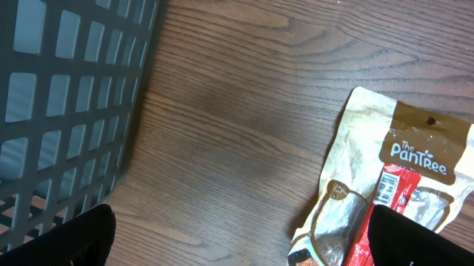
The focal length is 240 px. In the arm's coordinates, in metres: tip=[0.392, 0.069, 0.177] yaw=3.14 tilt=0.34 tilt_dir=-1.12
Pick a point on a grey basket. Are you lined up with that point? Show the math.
Grey basket: pixel (76, 43)
Spot straight below the gripper: (261, 140)
Gap right in the picture ~ -0.101 m
Gap up in the picture ~ 0.078 m
Picture right, in the arm's axes = (cos(yaw), sin(yaw)) = (cos(3.14), sin(3.14)) = (-1.000, 0.002)
Picture up, in the arm's axes = (-sin(yaw), cos(yaw)) = (-0.002, -1.000)
Move = gap right * picture right + gap up * picture up = -0.101 * (-1.000, 0.002) + 0.078 * (-0.002, -1.000) = (0.101, -0.078) m
New position = tip + move = (0.392, 0.069) + (0.101, -0.078) = (0.493, -0.009) m
Distance to move = sqrt(0.101**2 + (-0.078)**2) = 0.128 m
Lined up (within 0.02 m)? 0.128 >= 0.02, so no
